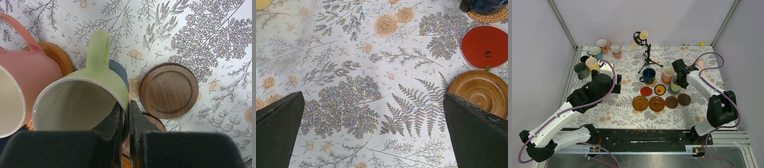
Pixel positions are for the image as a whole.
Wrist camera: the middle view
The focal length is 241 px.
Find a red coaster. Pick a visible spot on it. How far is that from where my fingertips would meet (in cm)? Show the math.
Where the fingertips would meet: at (372, 98), depth ≈ 14.9 cm
Red coaster: at (487, 46), depth ≈ 41.3 cm
Ahead = object depth − fingertip depth = 41.3 − 14.9 = 26.4 cm
Right of the fingertips ≈ 19.4 cm
Down from the fingertips ≈ -5.6 cm
Straight-line distance = √(ahead² + right² + down²) = √(26.4² + 19.4² + (-5.6)²) = 33.2 cm
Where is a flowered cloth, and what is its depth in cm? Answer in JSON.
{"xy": [351, 43], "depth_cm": 43.4}
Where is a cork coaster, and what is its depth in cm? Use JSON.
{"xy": [490, 15], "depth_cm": 42.1}
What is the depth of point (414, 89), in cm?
40.9
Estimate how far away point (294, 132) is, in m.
0.134
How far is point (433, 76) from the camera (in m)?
0.411
